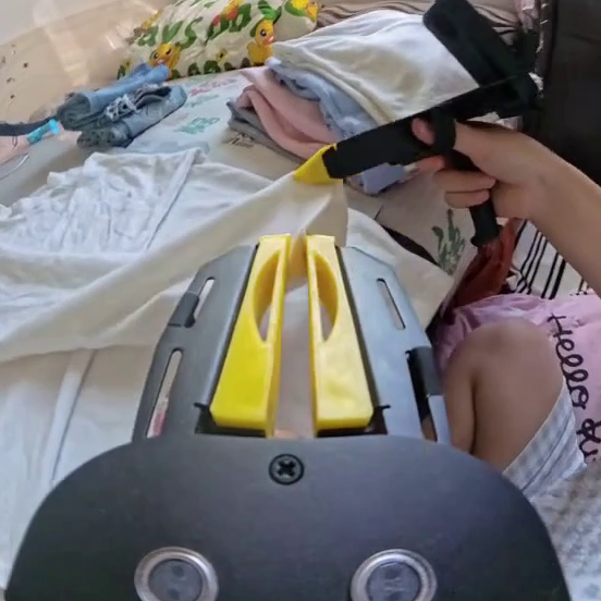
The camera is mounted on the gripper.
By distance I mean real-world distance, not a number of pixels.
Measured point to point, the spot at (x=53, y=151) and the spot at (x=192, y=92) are 49 cm apart.
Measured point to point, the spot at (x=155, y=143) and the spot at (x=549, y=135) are 101 cm apart.
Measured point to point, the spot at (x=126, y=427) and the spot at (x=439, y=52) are 49 cm apart.
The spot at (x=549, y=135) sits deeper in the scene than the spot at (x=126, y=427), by 40 cm.
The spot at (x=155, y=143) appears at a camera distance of 52 cm.
